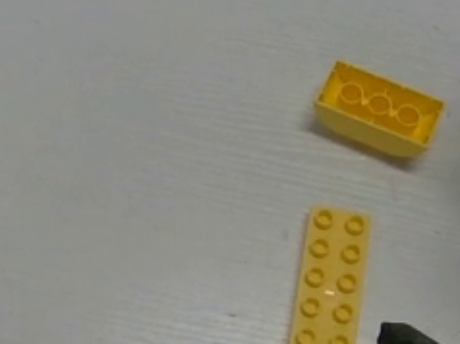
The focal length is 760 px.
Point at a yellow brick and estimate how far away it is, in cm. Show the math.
Pixel: (379, 107)
Endpoints: (319, 91), (432, 136)
Size in pixels = sqrt((432 - 319)^2 + (136 - 91)^2) = 122 px
Actual size: about 6.5 cm
Distance = focal length * actual size / size in pixels = 760 * 6.5 / 122 = 40.5 cm
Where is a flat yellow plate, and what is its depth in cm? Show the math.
Pixel: (331, 300)
Endpoints: (295, 298), (360, 308)
Size in pixels = sqrt((360 - 295)^2 + (308 - 298)^2) = 66 px
Actual size: about 3.2 cm
Distance = focal length * actual size / size in pixels = 760 * 3.2 / 66 = 36.8 cm
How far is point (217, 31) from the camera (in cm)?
44.8
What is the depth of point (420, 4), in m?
0.456
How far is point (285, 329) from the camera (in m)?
0.377
